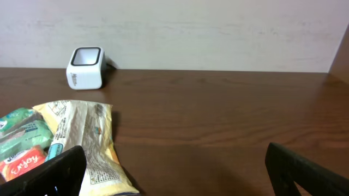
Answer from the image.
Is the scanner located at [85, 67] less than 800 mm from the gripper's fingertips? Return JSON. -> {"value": true}
